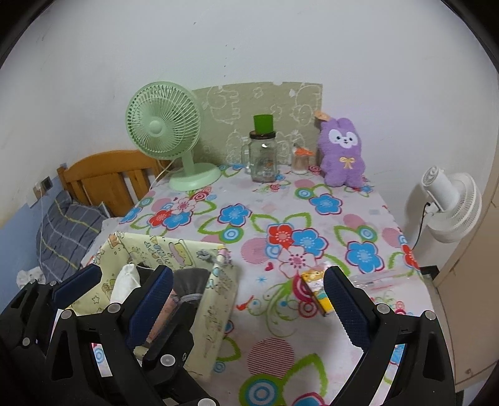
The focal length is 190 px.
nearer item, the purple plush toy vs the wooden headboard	the purple plush toy
